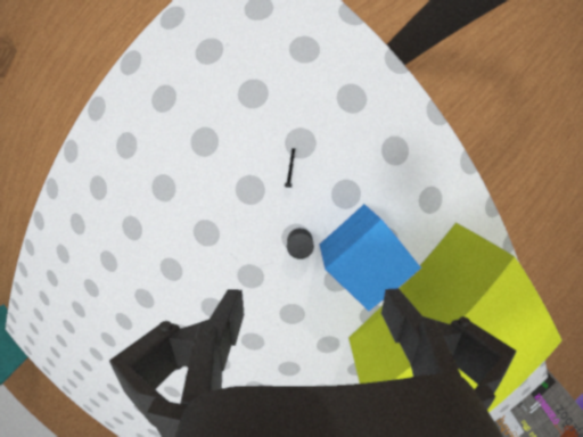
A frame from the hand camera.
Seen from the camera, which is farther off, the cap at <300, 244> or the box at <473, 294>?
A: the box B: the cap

B

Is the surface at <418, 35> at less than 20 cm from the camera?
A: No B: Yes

A

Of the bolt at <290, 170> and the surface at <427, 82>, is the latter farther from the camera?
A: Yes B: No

A

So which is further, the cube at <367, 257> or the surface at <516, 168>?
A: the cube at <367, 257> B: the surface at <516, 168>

B

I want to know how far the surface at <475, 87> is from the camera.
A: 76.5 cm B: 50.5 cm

A

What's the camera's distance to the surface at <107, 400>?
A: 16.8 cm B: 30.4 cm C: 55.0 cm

B

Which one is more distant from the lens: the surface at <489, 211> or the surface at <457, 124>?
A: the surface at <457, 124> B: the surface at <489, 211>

A

